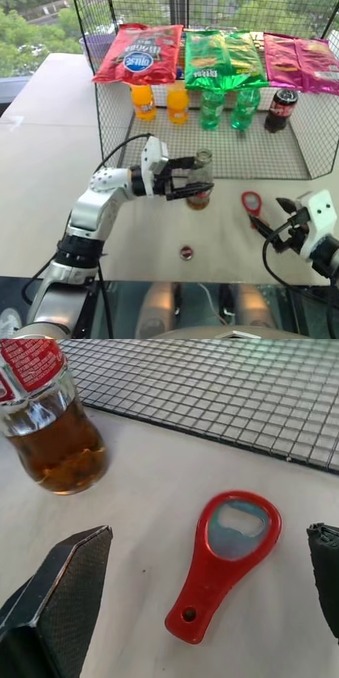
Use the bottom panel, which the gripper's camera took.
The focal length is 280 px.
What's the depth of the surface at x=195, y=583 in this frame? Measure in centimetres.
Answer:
13.6 centimetres
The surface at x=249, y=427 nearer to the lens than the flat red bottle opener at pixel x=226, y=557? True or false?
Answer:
false
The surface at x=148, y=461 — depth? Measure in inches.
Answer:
8.0 inches
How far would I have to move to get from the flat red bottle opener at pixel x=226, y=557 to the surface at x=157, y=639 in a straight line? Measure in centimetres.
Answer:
5.1 centimetres
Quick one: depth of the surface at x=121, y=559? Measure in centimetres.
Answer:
15.9 centimetres
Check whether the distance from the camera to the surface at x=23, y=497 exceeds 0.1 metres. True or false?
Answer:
true
